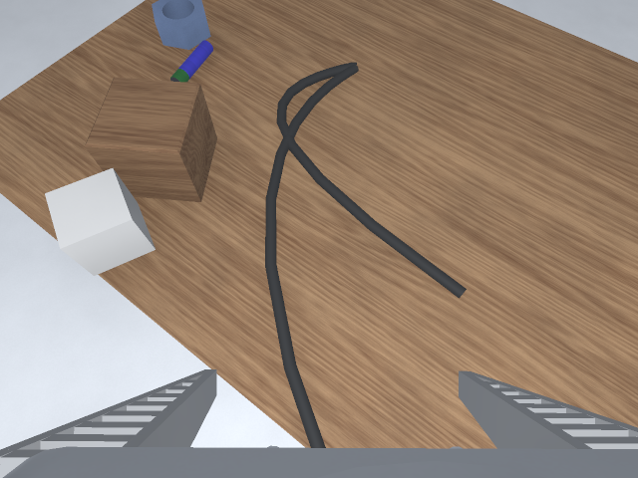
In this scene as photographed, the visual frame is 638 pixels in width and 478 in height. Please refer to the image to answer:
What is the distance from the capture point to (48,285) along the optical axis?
0.823ft

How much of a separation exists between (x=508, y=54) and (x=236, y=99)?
0.218 m

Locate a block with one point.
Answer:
(156, 137)

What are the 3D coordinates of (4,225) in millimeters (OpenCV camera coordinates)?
(-198, -8, 269)

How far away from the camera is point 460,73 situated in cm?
33.1

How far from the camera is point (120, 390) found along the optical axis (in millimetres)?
225

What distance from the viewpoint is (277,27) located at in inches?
13.91

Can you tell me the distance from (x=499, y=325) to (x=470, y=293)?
0.024 m

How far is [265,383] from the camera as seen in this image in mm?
227

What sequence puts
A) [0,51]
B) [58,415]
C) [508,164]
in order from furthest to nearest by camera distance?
1. [0,51]
2. [508,164]
3. [58,415]

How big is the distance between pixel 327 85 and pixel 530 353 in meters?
0.223

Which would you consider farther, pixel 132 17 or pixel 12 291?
pixel 132 17

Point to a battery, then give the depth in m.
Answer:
(192, 62), 0.321 m

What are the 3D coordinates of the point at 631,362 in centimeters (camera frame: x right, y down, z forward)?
(17.0, 6.8, 23.3)

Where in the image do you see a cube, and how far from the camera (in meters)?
[99,222], 0.227 meters

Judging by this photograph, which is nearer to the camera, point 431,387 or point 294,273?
point 431,387

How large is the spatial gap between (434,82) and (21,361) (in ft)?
1.068

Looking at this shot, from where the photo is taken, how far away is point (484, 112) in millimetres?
314

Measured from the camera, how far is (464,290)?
244mm

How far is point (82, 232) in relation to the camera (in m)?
0.224

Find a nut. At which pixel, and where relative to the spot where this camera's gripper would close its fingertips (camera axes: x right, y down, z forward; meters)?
(180, 29), offset (-0.112, -0.214, 0.162)
